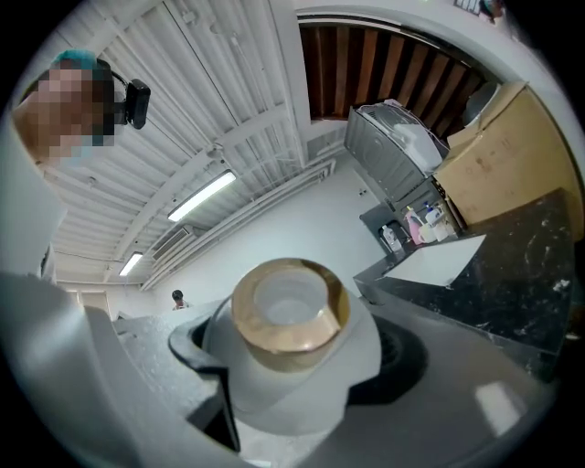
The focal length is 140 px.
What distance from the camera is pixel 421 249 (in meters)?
0.607

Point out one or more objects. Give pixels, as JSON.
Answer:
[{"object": "golden cap", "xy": [291, 315]}]

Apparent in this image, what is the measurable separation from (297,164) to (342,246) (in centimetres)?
185.3

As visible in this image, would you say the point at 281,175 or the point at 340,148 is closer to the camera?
the point at 340,148

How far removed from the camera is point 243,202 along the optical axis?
287.7cm

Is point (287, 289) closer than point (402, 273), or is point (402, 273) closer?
point (287, 289)

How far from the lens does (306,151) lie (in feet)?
7.192

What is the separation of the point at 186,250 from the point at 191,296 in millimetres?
1254

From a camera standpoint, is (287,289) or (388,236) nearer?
(287,289)

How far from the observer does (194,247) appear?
2.756 metres

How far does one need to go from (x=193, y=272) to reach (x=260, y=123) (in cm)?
359.1

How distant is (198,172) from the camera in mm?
1710

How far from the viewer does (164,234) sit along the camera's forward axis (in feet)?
6.782

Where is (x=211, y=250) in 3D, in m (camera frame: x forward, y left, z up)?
(3.061, 1.996, -0.434)

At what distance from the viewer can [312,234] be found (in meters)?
2.742

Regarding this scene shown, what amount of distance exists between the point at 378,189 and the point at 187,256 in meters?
4.753

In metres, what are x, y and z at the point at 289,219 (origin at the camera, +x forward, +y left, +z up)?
(2.891, 0.092, 0.279)

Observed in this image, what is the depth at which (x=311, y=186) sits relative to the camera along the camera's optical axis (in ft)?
9.796
